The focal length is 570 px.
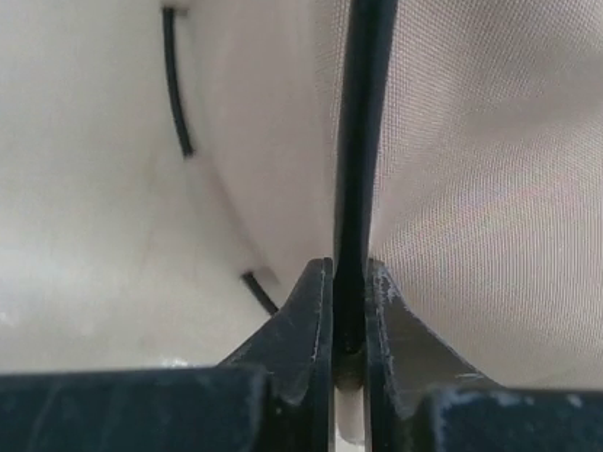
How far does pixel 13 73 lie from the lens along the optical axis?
1.032ft

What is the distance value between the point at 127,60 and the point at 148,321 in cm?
15.1

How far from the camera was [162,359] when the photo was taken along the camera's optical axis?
1.042 ft

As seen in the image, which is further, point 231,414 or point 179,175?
point 179,175

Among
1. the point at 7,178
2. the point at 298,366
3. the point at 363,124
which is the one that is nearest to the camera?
the point at 298,366

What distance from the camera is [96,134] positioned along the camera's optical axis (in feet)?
1.066

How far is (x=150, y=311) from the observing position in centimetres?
32.0

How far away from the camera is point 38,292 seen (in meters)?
0.301

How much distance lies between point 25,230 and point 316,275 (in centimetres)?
22.6

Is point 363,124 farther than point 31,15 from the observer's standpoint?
No

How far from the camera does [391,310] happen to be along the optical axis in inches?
4.16

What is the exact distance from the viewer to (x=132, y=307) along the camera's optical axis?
31.7cm

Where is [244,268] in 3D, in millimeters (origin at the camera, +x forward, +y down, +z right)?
(343, 25, -33)

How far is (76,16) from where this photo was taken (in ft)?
1.090

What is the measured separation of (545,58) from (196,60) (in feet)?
0.776

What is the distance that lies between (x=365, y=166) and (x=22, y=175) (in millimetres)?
252

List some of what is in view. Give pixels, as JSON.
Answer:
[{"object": "thin dark pole", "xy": [368, 66]}]

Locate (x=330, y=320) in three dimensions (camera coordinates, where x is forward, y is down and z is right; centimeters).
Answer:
(10.5, 1.7, 0.5)
